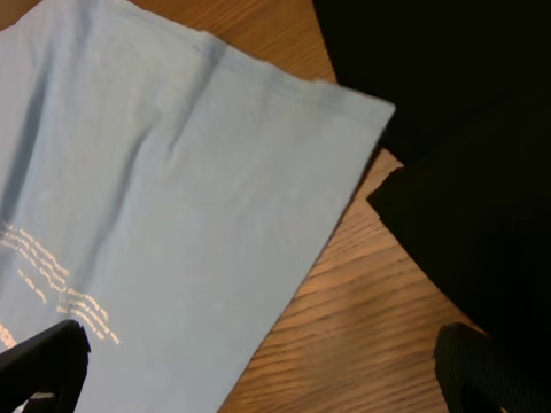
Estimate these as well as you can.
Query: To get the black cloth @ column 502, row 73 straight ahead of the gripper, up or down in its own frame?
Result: Up.
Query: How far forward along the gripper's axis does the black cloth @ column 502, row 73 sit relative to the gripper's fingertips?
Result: 16.5 cm.
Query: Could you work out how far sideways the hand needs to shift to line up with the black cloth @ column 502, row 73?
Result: 14.5 cm right.
